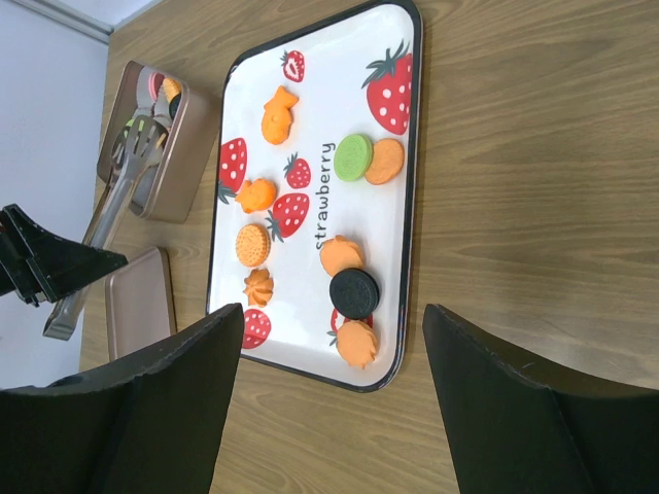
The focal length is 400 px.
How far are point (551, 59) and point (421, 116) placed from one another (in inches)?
4.05

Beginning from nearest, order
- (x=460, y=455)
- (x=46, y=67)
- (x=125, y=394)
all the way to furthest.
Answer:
(x=125, y=394), (x=460, y=455), (x=46, y=67)

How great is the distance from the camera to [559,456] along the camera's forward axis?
0.062 meters

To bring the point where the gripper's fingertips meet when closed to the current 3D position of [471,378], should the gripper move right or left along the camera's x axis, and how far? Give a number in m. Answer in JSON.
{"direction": "right", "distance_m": 0.035}

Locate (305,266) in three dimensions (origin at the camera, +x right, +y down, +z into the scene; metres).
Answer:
(-0.030, 0.017, 0.412)

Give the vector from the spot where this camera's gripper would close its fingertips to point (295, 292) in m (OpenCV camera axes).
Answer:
(-0.039, 0.028, 0.270)

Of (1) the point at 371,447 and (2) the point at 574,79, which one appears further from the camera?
(1) the point at 371,447

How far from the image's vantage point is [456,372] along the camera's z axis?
0.370 ft

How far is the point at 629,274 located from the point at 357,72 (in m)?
0.283

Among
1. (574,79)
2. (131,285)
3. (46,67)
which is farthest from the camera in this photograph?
(46,67)

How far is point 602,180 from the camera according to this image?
26.4 cm

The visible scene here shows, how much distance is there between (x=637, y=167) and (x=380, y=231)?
18.9cm

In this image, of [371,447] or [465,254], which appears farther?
[371,447]

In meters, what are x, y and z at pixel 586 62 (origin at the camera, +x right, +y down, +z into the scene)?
(0.174, -0.129, 0.274)

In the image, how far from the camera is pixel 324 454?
15.22 inches

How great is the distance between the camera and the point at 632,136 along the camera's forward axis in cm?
25.5

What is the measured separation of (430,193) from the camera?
1.107ft

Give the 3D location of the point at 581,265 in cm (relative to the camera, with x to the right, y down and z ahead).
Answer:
(16.6, 1.0, 26.8)

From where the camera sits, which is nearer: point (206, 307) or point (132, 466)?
point (132, 466)

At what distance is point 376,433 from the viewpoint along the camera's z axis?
35.4 centimetres

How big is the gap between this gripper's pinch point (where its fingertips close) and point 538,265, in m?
0.199

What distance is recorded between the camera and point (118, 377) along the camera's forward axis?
0.249ft

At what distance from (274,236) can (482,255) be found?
22.5 cm

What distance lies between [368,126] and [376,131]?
0.011 meters

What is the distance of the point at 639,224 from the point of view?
250 millimetres

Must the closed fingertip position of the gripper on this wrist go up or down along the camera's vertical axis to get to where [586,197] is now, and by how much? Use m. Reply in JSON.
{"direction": "up", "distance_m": 0.052}

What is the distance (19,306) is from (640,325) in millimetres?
882
